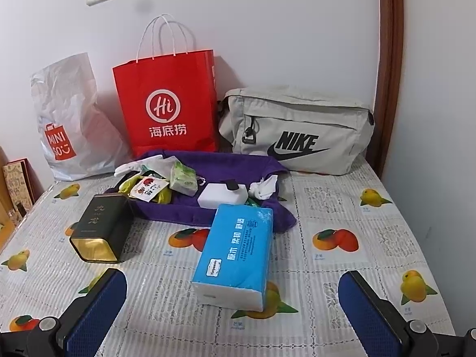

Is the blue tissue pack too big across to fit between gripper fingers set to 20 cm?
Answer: no
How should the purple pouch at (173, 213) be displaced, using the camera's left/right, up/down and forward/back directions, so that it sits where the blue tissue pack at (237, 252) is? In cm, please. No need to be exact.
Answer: 11 right, 4 down, 12 back
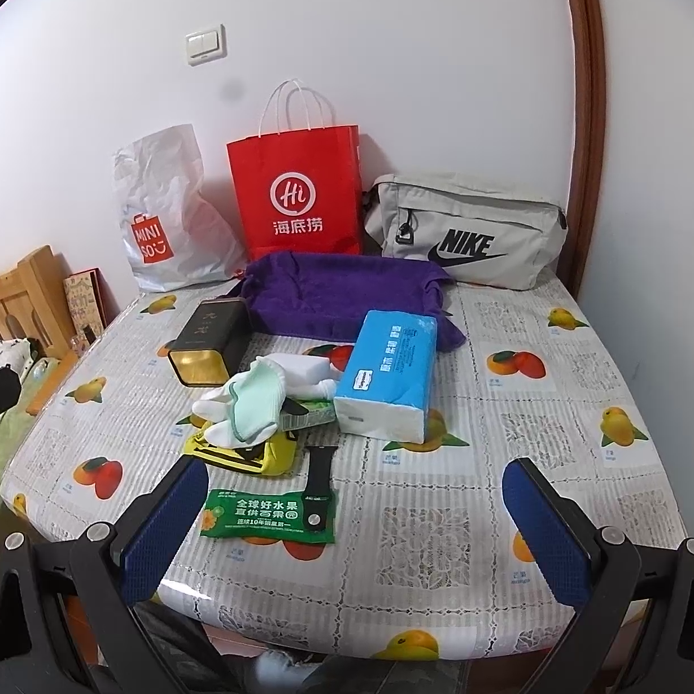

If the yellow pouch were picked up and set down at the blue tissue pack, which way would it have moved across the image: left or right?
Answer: right
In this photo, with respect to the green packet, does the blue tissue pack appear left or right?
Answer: right
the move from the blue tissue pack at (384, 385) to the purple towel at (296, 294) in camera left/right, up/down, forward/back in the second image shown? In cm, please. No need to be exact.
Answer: 13 left, 13 up, 24 forward
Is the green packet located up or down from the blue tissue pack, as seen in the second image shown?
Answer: down
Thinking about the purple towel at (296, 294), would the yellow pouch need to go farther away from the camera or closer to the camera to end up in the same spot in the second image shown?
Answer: farther
